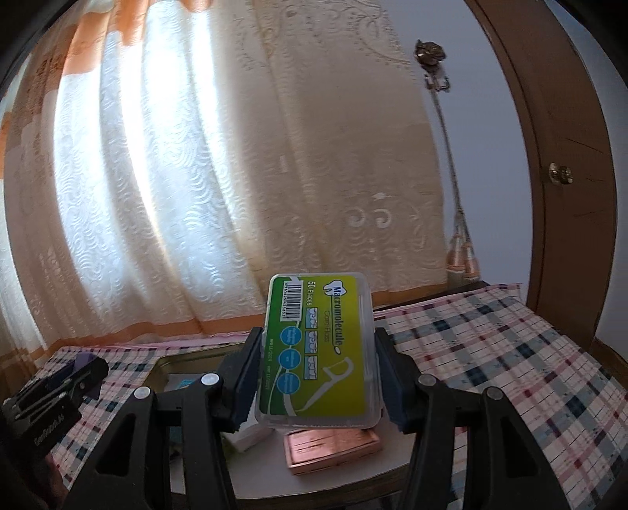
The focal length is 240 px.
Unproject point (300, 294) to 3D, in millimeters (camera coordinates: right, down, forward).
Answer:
(-8, 12, 116)

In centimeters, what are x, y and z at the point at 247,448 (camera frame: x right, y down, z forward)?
(-6.2, 15.9, 16.6)

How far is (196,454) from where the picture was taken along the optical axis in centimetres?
4.2

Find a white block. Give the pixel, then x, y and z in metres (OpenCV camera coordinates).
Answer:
(251,432), at (-0.057, 0.142, 0.172)

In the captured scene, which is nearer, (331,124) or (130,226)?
(331,124)

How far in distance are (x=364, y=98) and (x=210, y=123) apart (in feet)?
0.747

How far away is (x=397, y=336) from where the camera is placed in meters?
0.307

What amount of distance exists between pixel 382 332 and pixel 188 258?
336 mm

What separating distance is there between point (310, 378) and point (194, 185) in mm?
316

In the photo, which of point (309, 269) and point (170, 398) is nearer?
point (170, 398)

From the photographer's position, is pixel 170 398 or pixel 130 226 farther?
pixel 130 226

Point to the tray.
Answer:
[185,357]

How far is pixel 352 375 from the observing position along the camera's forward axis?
9.0 centimetres

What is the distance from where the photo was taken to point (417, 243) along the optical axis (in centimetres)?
35.3

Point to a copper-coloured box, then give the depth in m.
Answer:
[334,439], 0.157 m

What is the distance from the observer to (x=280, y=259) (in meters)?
0.357

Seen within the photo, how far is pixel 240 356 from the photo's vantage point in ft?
0.298

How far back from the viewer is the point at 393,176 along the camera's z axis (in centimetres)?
31.2

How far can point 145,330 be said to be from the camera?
42.4cm

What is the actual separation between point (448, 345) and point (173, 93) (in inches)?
21.25

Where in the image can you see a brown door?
[569,177]
